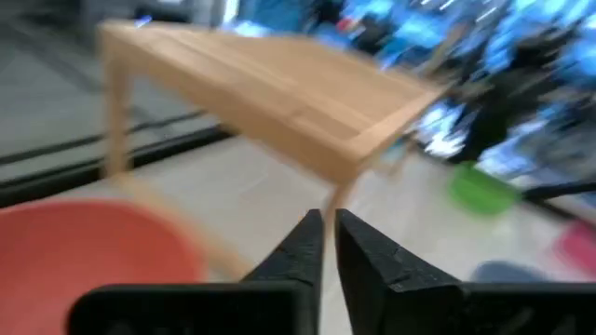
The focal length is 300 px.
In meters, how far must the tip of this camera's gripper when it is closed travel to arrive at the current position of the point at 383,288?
0.050

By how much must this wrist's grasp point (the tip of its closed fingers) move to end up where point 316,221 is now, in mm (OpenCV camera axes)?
(-5, -3, -15)

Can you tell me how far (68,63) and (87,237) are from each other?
2862 mm

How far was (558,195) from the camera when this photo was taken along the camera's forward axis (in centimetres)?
66.2

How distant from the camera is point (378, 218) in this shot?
0.468 meters

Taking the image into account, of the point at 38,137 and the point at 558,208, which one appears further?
the point at 38,137

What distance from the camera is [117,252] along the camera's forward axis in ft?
0.816

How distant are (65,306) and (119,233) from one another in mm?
63

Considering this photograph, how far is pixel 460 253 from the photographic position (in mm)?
450

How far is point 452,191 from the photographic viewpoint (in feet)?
2.038

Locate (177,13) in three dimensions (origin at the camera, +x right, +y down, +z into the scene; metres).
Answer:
(-1.269, -1.618, 3.080)

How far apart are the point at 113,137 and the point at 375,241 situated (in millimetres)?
348

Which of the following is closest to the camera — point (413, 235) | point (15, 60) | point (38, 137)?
point (413, 235)

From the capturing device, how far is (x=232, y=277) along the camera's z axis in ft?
0.986

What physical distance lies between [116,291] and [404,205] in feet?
1.743

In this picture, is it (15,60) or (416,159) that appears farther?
(15,60)

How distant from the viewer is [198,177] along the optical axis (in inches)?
16.73

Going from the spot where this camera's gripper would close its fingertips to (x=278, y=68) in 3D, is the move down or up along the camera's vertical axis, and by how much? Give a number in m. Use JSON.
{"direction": "up", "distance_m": 0.129}

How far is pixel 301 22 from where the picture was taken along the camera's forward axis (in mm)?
3833

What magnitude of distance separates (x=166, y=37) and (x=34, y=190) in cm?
21.3

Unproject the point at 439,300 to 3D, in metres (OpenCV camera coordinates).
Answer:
(0.019, 0.018, 0.041)

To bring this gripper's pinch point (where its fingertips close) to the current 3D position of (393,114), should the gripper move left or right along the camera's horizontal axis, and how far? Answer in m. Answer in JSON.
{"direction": "right", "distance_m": 0.083}

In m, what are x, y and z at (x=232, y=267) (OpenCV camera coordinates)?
(-0.071, 0.101, 0.311)

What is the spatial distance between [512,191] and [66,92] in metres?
2.514

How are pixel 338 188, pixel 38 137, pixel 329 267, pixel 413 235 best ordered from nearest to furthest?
pixel 338 188 < pixel 329 267 < pixel 413 235 < pixel 38 137

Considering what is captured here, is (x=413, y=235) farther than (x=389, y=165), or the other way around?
(x=389, y=165)

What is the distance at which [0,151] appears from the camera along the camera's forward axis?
137.2cm
